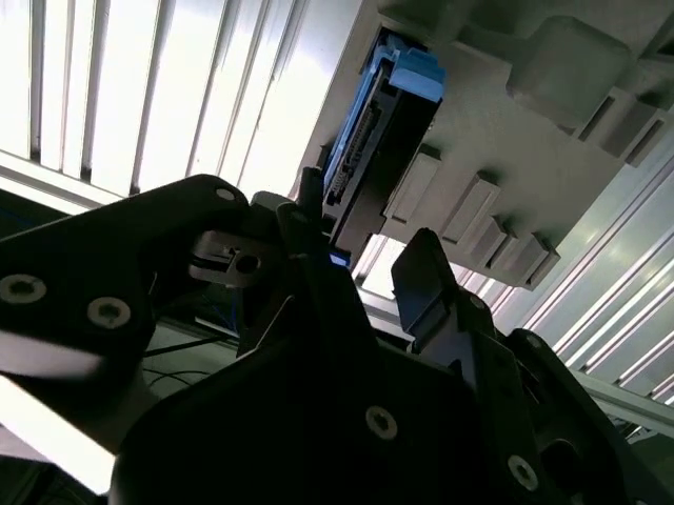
far object point column 490, row 338 vs the disk @ column 371, row 147:
disk @ column 371, row 147
distance the disk @ column 371, row 147 to point column 341, row 257 (centimeters):
4
point column 423, row 95 depth from viewpoint (centimeters):
13
point column 654, row 194 z-depth (centimeters):
30
